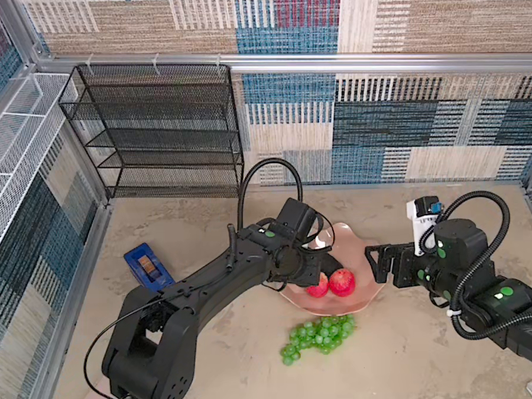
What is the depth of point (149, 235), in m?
1.149
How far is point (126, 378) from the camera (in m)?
0.514
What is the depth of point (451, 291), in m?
0.642
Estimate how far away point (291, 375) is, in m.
0.913
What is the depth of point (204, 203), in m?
1.211
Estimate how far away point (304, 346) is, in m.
0.914
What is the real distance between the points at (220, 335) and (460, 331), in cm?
54.2
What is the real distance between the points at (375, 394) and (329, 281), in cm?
25.0
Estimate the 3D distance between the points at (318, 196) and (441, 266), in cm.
62.3
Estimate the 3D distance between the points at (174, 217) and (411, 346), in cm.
67.2
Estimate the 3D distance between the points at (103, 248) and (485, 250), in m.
0.905
